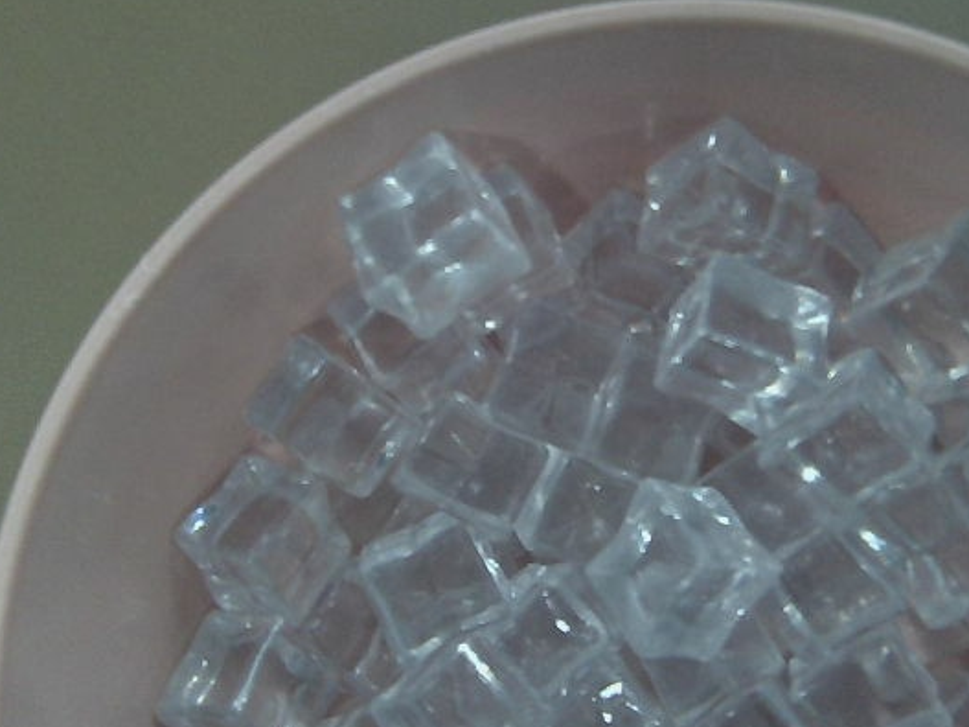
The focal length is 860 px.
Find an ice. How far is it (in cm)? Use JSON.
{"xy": [436, 245], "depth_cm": 14.7}
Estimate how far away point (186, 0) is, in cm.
23.0
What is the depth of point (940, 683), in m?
0.153
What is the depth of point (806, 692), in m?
0.154
